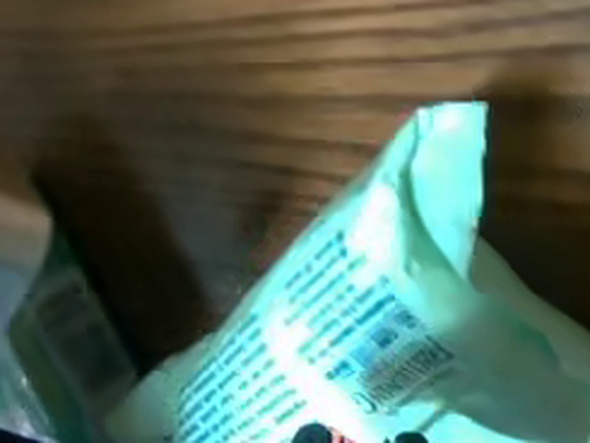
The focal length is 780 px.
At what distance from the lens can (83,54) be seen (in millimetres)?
171

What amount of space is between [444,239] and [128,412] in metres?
0.10

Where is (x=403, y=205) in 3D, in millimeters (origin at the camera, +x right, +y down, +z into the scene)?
(13, -2, 94)

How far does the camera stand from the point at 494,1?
0.353 feet

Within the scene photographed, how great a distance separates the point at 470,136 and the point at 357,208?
17 mm

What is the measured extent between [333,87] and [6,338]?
0.326 ft

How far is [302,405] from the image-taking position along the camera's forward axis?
115mm

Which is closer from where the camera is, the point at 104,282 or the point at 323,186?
the point at 323,186

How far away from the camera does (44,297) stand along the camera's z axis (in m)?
0.19

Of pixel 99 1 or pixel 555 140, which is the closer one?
pixel 555 140

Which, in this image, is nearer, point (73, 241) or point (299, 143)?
point (299, 143)

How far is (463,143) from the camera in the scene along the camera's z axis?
3.64 inches

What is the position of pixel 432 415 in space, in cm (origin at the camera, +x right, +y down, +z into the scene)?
(1.8, 2.5, 10.1)

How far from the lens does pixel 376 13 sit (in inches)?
4.77

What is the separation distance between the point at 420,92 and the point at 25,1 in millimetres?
100

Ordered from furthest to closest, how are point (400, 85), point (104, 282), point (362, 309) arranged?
point (104, 282) → point (400, 85) → point (362, 309)

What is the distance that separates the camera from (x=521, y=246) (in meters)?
0.12

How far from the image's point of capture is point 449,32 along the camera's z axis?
0.11 meters

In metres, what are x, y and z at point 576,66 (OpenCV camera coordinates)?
(0.039, -0.022, 0.104)

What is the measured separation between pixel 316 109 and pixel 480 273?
0.173 ft

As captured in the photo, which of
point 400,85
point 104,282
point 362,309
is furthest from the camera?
point 104,282

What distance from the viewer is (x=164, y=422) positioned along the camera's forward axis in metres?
0.15
